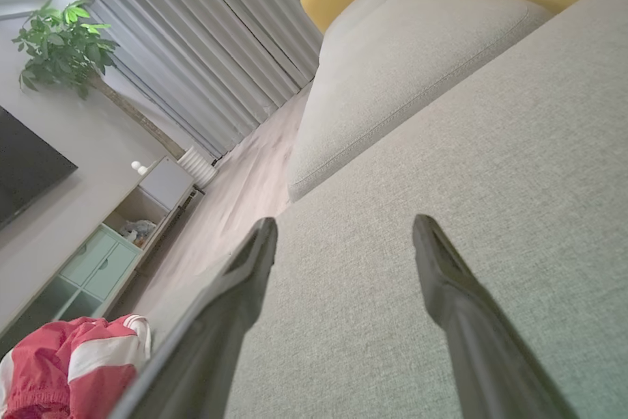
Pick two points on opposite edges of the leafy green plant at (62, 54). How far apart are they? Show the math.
Actual size ≈ 70.9 cm
Opposite edges: (58, 86), (71, 3)
Size in the image = √((71 − 58)² + (86 − 3)²) = 84 px
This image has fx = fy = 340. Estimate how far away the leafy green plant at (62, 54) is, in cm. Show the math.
Distance = focal length × actual size ÷ size in the image = 340 × 70.9 ÷ 84 = 287.0 cm
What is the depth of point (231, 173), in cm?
294.0
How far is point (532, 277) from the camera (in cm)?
17.0
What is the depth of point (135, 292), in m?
2.367
